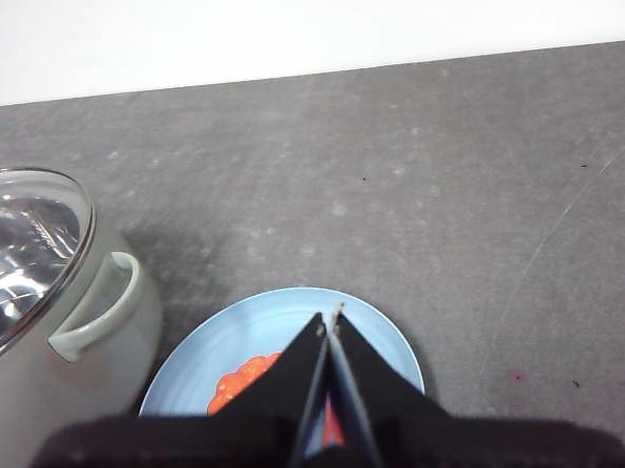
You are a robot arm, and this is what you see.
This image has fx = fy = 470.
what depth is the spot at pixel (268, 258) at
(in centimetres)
46.7 centimetres
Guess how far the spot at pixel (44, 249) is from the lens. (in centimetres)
42.3 centimetres
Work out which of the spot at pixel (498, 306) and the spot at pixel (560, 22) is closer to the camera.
the spot at pixel (498, 306)
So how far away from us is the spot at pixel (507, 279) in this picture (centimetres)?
39.1 centimetres
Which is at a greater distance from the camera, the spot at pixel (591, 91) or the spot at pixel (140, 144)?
the spot at pixel (140, 144)
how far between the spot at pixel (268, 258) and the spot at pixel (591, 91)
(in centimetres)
44.2 centimetres
